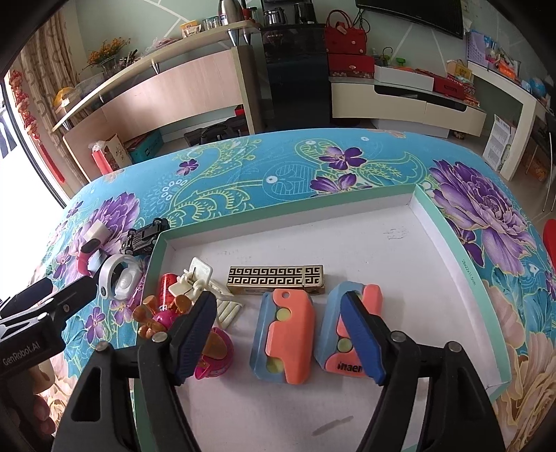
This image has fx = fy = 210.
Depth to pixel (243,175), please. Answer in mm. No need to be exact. 285
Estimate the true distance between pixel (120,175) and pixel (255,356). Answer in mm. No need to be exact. 497
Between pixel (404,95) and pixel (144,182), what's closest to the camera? pixel (144,182)
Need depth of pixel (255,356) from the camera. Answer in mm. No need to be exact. 131
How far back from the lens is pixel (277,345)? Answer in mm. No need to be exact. 132
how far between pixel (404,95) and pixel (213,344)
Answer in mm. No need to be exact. 1486
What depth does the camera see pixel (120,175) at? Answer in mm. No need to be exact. 387
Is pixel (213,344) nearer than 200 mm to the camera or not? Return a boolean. true
